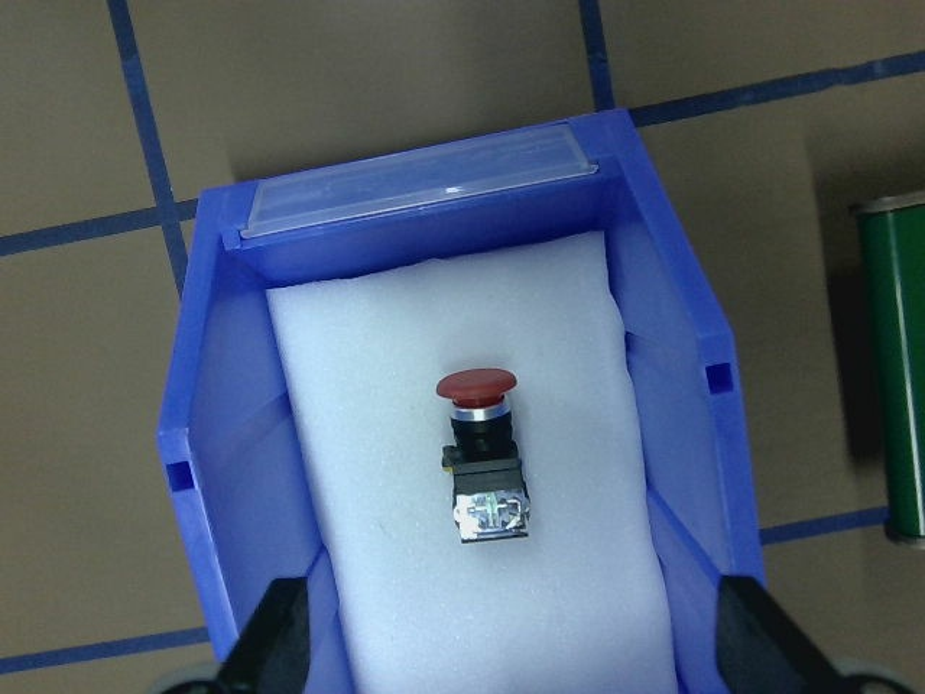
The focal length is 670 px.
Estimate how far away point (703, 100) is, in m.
0.35
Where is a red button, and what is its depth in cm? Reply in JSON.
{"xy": [473, 389], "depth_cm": 30.3}
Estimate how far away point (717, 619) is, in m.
0.15
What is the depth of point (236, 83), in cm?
34.6
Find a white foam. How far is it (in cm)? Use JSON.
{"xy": [557, 610], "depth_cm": 35.2}
